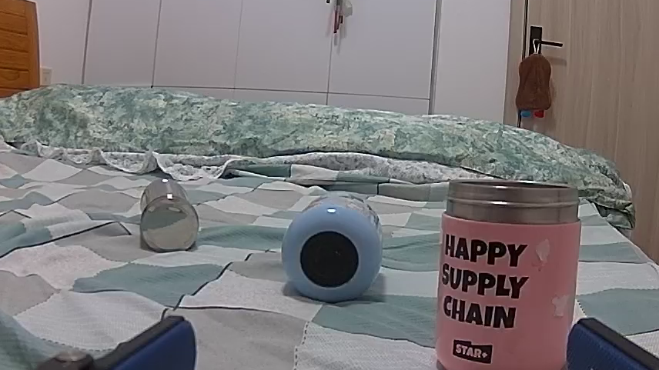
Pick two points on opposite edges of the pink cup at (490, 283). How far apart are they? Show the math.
Actual size ≈ 7.8 cm
Edges: (438, 280), (576, 288)
Size in the image = √((576 − 438)² + (288 − 280)²) = 138 px
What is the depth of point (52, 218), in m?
0.562
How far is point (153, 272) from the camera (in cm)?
46.1
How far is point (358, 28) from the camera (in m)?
2.378
